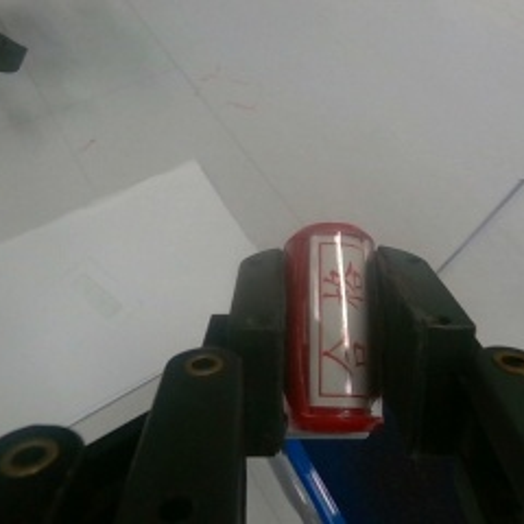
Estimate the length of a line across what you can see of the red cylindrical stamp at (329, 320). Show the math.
True size ≈ 4.5 cm
Opposite edges: (326, 223), (333, 430)
Apparent size = √((333 − 326)² + (430 − 223)²) = 207 px
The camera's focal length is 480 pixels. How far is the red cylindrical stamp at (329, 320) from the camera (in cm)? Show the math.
Depth = focal length × true size / apparent size = 480 × 4.5 / 207 = 10.4 cm
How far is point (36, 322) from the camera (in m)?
0.231
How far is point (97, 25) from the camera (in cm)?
35.9
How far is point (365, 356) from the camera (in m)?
0.093
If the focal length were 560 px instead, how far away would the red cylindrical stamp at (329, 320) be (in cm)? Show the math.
Depth = focal length × true size / apparent size = 560 × 4.5 / 207 = 12.2 cm
